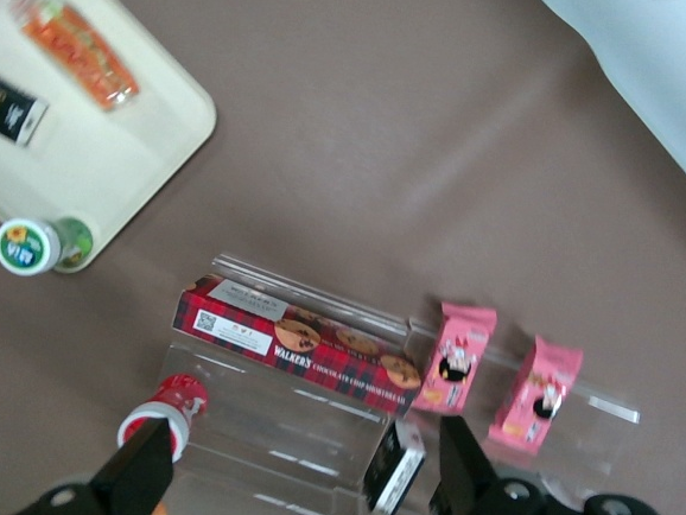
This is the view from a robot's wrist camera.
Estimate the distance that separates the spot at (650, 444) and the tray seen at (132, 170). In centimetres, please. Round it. Just about 70 centimetres.
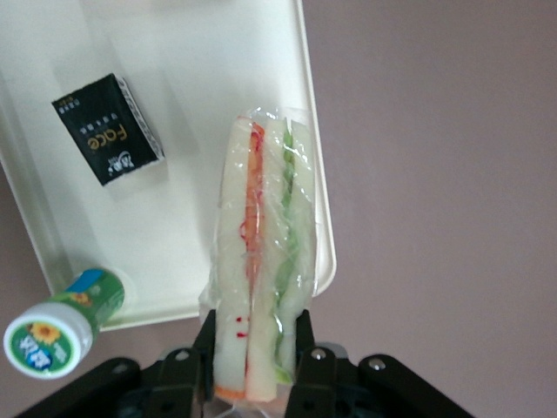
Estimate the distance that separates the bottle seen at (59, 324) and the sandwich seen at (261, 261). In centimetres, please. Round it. Just about 19 centimetres.
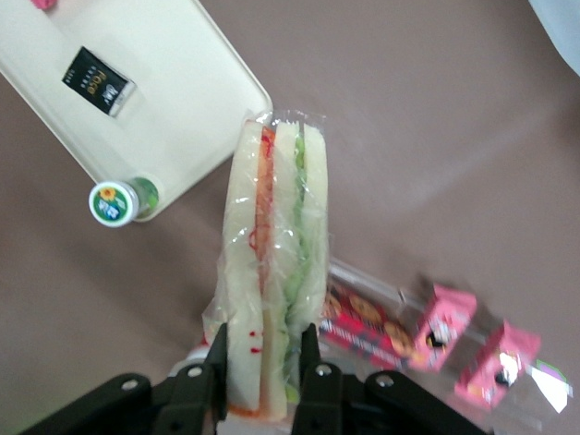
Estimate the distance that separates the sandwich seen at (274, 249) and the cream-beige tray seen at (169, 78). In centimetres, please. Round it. Just about 41 centimetres.
